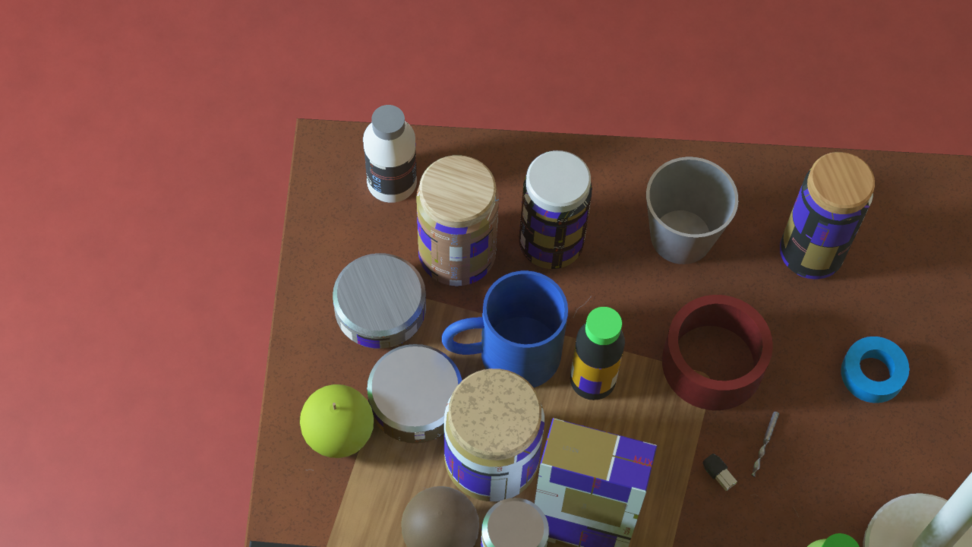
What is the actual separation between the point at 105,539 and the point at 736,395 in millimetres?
1038

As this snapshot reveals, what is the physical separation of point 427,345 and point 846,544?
43.2 cm

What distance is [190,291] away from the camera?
2333 mm

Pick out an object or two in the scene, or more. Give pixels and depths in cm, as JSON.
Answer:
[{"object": "plug", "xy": [719, 471], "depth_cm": 145.2}, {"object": "bottle", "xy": [598, 354], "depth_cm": 141.2}]

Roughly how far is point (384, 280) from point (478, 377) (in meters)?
0.174

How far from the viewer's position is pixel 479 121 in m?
2.469

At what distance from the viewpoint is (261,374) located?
2.277m

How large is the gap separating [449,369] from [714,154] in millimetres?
359

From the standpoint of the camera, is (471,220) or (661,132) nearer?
(471,220)

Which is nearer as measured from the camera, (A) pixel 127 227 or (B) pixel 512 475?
(B) pixel 512 475

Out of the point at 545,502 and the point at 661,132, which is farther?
the point at 661,132

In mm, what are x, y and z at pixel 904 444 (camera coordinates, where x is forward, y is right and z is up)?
(1481, 378, -154)

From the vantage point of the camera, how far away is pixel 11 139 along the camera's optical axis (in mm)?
2440

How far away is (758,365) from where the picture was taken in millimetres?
1461

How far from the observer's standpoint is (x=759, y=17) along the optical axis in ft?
8.419

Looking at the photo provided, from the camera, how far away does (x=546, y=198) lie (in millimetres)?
1445

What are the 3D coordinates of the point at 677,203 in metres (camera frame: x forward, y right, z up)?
(1.571, 0.184, 0.067)

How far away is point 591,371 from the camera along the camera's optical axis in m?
1.438
